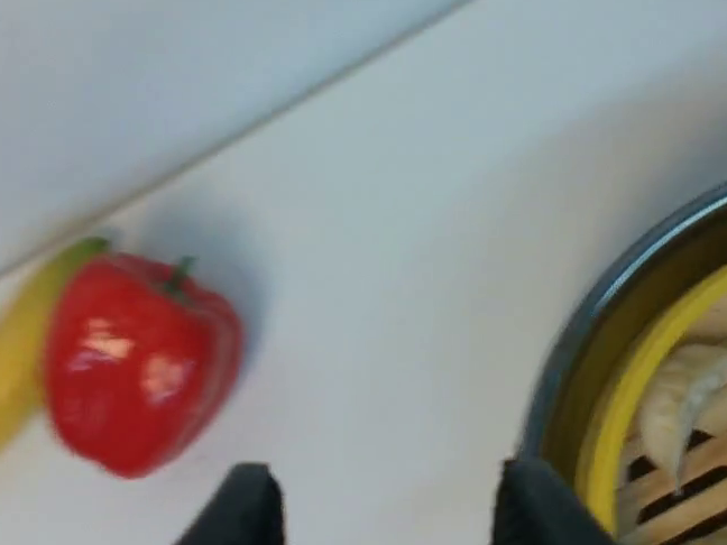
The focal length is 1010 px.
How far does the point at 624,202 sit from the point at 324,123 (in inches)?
5.39

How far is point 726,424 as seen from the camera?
0.349 meters

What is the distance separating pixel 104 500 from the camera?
17.65 inches

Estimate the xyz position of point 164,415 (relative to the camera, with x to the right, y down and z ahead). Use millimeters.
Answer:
(-75, 54, 383)

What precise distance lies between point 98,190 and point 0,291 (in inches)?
3.10

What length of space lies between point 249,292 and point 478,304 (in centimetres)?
10.4

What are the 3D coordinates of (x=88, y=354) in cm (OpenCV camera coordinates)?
(-10.6, 3.2, 38.9)

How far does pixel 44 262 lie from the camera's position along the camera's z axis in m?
0.461

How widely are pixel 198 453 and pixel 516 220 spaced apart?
0.562 ft

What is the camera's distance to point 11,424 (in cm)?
43.7

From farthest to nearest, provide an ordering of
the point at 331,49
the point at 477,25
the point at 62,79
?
1. the point at 477,25
2. the point at 331,49
3. the point at 62,79

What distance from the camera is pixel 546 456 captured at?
1.199 ft

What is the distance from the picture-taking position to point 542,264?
0.425m

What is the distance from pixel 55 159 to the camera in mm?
391

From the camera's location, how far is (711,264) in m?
0.373

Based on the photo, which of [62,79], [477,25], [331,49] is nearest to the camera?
[62,79]

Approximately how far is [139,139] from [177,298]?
68mm

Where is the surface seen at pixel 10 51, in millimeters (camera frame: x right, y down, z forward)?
(-111, -70, 321)

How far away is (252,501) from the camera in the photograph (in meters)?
0.102

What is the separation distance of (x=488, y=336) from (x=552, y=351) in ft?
0.164

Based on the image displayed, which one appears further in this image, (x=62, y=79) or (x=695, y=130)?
(x=695, y=130)

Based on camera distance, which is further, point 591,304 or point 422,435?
point 422,435
